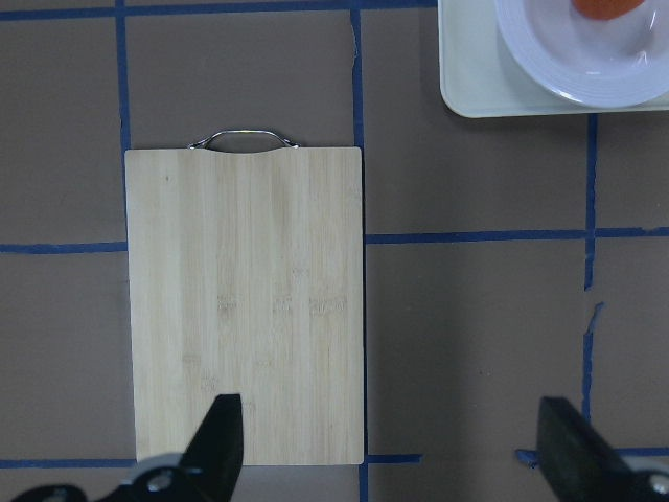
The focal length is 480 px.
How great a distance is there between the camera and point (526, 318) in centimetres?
50.9

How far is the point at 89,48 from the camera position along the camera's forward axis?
1.621 feet

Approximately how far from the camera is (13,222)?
509 mm

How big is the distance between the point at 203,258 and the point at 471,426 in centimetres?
33.7

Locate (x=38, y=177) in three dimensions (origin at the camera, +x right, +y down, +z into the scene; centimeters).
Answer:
(-31.5, -7.6, 50.5)

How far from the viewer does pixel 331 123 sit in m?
0.499

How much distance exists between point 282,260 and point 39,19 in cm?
35.1

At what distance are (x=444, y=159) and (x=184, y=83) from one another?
0.916ft

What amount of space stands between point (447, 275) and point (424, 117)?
16.6cm

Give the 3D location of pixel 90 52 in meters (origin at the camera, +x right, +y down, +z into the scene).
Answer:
(-0.255, -0.202, 0.494)

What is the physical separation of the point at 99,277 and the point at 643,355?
581 mm

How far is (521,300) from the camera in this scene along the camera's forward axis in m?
0.508

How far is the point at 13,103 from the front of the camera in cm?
49.9

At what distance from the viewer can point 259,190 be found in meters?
0.495

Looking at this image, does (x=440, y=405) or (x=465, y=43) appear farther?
(x=440, y=405)

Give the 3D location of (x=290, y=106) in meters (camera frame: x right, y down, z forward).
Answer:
(-0.050, -0.148, 0.498)

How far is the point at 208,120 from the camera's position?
49.9 centimetres

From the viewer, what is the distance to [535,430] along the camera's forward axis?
51.9 cm

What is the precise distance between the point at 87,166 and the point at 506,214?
1.443 ft
